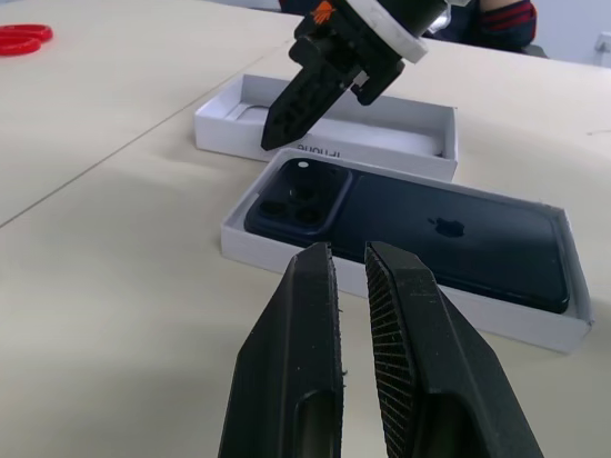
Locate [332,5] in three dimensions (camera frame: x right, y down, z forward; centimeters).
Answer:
(1.5, -12.6, 24.3)

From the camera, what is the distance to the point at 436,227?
23.8 centimetres

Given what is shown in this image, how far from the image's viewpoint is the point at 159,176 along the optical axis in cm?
30.4

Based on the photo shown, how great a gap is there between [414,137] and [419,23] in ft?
0.47

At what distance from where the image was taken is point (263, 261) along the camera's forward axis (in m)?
0.24

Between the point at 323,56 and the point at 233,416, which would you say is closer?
the point at 233,416

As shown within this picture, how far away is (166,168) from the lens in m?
0.31

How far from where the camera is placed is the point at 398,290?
0.07m

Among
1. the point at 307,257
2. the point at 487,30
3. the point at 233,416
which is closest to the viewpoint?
the point at 233,416

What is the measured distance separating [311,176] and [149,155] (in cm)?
13.7

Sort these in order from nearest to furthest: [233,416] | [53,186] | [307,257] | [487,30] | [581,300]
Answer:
[233,416]
[307,257]
[581,300]
[53,186]
[487,30]

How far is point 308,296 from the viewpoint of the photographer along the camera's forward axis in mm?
72

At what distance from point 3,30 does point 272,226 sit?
18.98 inches

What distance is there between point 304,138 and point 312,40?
7.0 cm

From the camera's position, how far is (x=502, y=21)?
87.1cm

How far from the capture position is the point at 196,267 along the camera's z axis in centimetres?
24.0

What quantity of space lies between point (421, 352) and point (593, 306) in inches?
8.91

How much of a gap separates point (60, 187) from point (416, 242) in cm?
23.0

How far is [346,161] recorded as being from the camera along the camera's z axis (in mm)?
277

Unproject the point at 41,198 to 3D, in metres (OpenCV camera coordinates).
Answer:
(-0.167, -0.019, 0.276)

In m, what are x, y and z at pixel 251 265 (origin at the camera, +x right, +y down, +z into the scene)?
(-0.030, 0.020, 0.242)

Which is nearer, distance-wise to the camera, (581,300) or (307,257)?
(307,257)

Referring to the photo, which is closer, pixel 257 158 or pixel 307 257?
pixel 307 257
